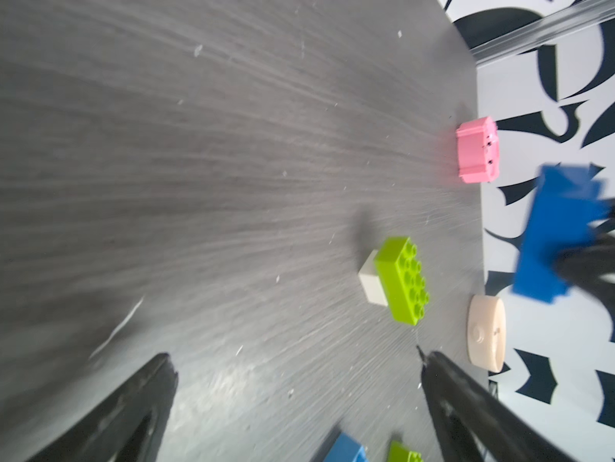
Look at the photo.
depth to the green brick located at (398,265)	189 mm
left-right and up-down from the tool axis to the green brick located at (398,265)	Right: 77 mm, down: 24 mm
